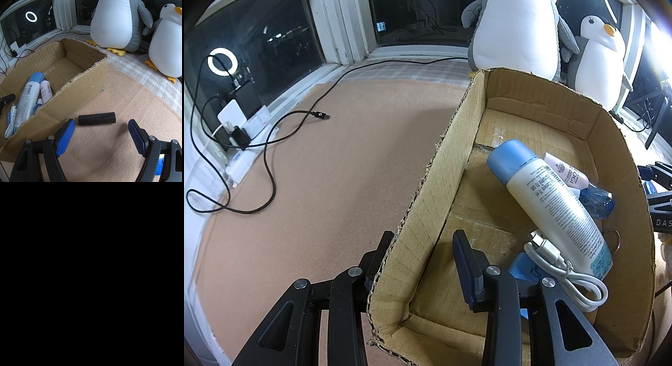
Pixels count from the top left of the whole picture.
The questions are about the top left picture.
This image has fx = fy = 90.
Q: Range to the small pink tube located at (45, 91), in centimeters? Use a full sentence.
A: From the viewpoint of this photo, the small pink tube located at (45, 91) is 12.5cm away.
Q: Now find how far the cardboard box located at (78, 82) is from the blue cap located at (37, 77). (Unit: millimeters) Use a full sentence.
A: The direct distance between the blue cap located at (37, 77) and the cardboard box located at (78, 82) works out to 120mm.
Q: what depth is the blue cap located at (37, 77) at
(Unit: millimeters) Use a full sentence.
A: The camera is separated from the blue cap located at (37, 77) by 137mm.
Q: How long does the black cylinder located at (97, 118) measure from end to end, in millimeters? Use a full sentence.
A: The longest measurement of the black cylinder located at (97, 118) is around 51mm.
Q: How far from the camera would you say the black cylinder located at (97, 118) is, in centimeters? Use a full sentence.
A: The distance between the lens and the black cylinder located at (97, 118) is 11.4cm.
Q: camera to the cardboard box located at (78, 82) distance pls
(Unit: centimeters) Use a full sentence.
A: The distance between the lens and the cardboard box located at (78, 82) is 8.7cm.
